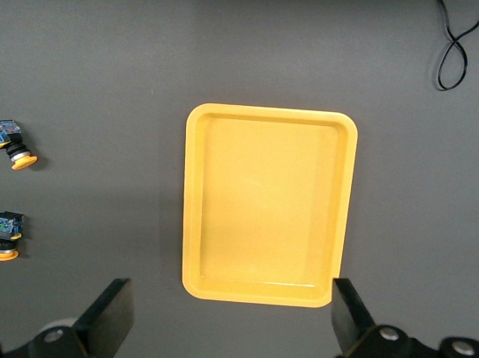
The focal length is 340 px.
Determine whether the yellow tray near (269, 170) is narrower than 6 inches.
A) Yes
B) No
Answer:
B)
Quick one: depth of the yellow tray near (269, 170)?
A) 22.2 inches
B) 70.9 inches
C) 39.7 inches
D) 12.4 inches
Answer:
A)
